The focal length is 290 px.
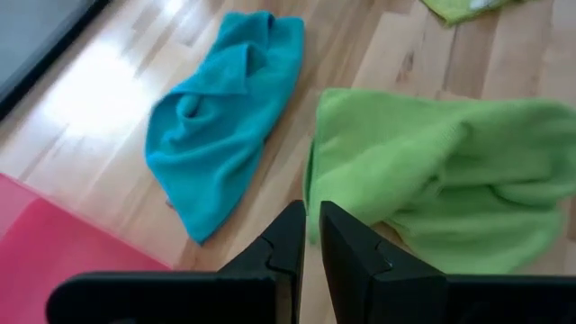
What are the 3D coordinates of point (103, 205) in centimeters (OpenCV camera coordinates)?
(-20.2, 4.4, 31.2)

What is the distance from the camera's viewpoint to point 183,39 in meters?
0.40

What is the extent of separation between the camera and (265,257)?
2.52 inches

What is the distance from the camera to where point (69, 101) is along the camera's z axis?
1.240 feet

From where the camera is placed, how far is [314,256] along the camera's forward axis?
26.8cm

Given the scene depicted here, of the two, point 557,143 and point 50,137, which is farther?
point 50,137

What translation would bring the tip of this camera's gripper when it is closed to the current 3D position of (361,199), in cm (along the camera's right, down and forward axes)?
(4.5, 0.8, 11.5)

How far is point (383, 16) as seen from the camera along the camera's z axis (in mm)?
371

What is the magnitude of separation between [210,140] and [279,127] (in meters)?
0.08

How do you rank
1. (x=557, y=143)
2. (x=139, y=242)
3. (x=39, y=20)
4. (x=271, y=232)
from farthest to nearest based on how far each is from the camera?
(x=39, y=20)
(x=139, y=242)
(x=557, y=143)
(x=271, y=232)

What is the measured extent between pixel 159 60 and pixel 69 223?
0.23 metres

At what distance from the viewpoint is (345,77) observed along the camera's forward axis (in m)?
0.34

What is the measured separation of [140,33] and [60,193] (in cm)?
24.3

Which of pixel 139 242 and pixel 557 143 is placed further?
pixel 139 242

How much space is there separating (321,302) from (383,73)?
254 mm

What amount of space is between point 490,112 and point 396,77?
4.96 inches

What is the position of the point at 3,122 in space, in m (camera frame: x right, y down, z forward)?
(-0.373, -0.054, 0.375)

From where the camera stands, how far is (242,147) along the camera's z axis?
0.30 metres

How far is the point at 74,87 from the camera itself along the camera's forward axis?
0.39 meters

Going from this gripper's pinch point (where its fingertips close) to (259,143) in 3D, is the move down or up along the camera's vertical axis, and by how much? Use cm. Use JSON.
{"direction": "up", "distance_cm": 4.1}

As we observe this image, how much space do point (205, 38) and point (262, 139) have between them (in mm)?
191

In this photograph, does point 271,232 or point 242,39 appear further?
point 242,39

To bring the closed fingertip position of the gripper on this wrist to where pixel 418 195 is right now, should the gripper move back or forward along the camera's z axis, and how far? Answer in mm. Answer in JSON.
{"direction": "forward", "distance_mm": 119}

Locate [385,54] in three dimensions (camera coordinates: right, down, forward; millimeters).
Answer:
(114, -132, 346)

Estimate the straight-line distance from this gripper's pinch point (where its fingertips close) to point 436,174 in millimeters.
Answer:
152

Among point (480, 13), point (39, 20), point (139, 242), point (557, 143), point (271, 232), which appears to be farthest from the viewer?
point (39, 20)

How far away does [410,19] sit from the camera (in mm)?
363
